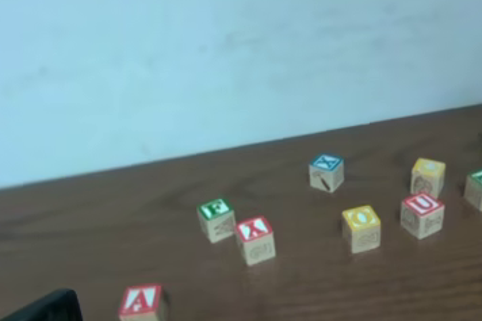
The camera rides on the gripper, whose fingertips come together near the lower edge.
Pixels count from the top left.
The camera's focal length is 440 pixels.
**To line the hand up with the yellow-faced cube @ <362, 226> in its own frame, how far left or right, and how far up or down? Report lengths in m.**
The gripper should go 0.070 m to the right and 0.166 m down.

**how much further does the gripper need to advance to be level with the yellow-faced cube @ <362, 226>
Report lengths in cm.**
Estimated 27.2 cm.

